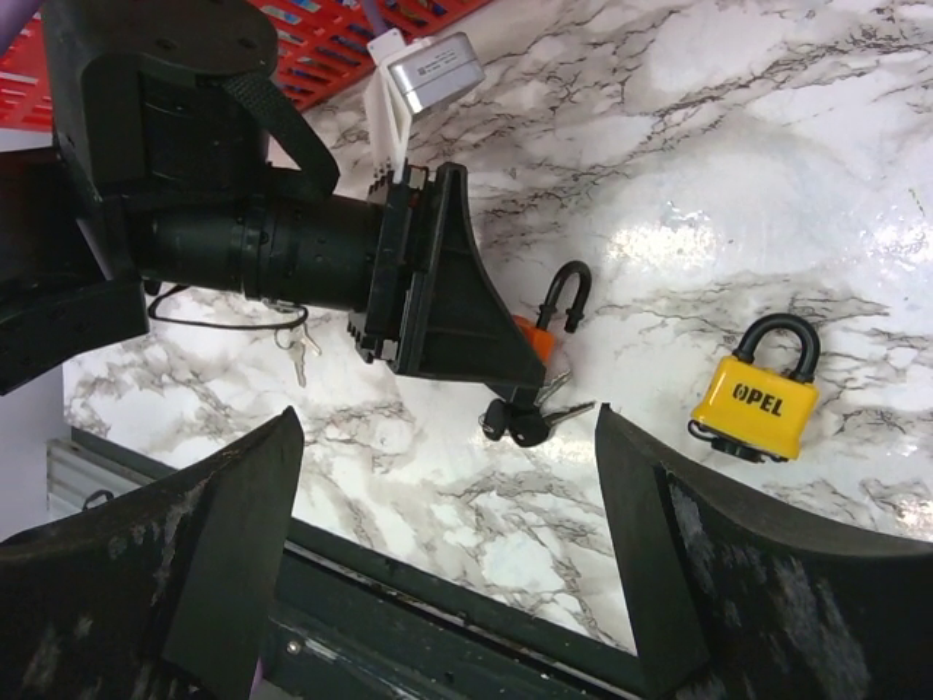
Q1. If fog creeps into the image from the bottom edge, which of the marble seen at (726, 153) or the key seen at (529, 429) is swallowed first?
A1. the key

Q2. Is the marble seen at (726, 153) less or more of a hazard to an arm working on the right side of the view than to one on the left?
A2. more

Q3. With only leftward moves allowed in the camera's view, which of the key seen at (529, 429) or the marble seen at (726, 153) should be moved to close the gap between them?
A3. the marble

